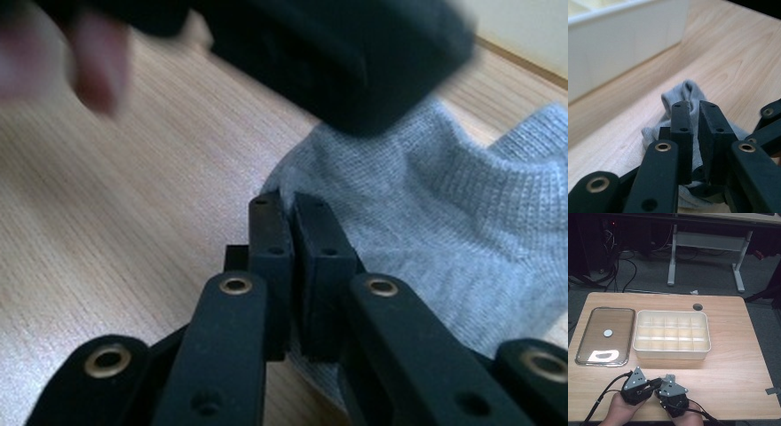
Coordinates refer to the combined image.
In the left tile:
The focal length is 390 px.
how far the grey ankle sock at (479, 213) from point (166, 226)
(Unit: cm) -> 9.2 cm.
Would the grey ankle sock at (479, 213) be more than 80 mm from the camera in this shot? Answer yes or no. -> Yes.
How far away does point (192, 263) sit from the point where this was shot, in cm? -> 11.6 cm.
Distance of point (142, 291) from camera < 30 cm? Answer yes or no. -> Yes.
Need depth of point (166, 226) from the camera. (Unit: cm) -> 12.2 cm.
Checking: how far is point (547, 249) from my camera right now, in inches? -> 4.1 in.
